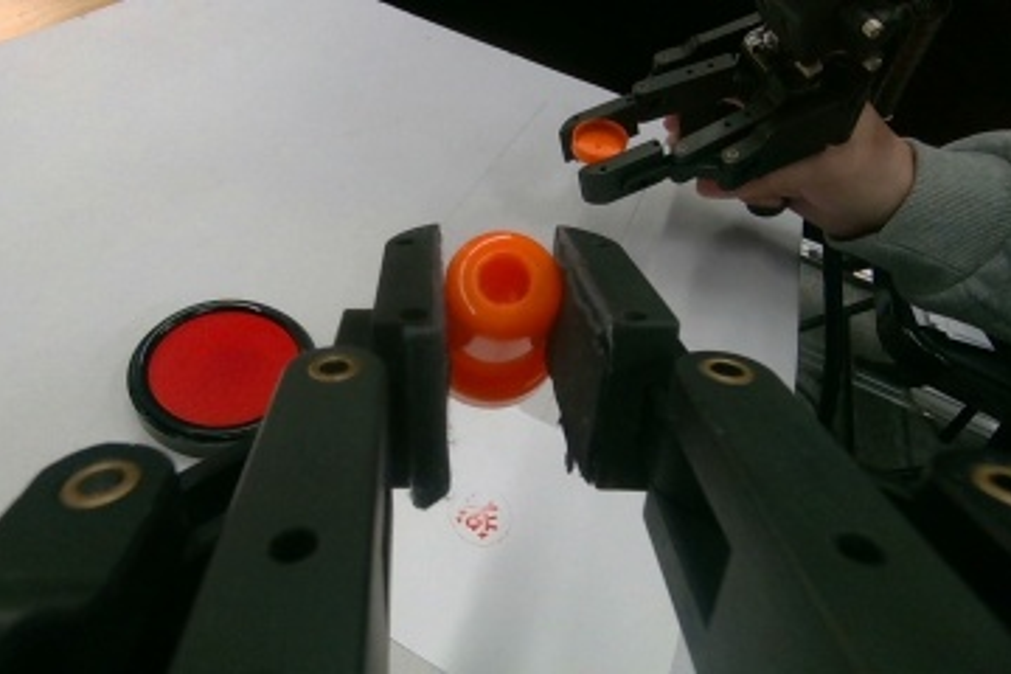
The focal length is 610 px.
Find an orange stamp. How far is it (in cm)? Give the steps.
Position in the image: (501, 318)
Opposite edges: (504, 231), (504, 402)
Span in pixels = 402 − 231 = 171 px
Physical span ≈ 3.0 cm
Distance = focal length × physical span / span in pixels = 610 × 3.0 / 171 = 10.7 cm
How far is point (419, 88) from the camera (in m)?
0.430
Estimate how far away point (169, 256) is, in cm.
27.8
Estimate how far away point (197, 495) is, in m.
0.071
